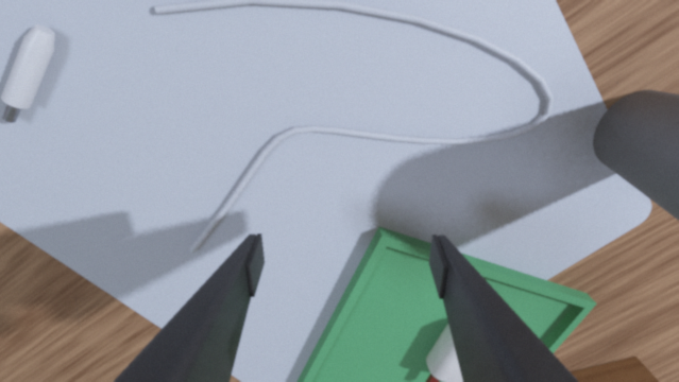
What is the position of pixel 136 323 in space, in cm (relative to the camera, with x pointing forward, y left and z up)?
(25.8, 13.1, -8.6)

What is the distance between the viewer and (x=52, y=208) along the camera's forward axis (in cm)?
21.6

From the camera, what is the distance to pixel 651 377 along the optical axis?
0.981 ft

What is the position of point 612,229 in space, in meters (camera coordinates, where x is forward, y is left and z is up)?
(0.256, -0.175, -0.025)

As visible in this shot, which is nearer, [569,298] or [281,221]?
[281,221]

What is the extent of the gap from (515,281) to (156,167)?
22.6 centimetres

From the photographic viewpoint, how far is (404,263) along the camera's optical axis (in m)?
0.250

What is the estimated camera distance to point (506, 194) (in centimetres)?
23.7

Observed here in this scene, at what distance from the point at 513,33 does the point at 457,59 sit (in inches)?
1.15

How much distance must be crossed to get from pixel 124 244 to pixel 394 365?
201 millimetres

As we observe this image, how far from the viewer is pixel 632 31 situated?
20.1 centimetres

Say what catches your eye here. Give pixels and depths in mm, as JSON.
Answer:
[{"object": "tray", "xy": [411, 315], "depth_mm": 271}, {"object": "plug", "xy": [28, 71], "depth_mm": 175}]

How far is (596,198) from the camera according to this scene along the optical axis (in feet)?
0.802

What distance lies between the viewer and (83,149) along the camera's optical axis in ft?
0.666

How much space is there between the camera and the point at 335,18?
0.186 meters

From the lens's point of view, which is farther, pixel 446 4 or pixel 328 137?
pixel 328 137

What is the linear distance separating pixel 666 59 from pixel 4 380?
449 millimetres

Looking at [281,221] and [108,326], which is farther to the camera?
[108,326]
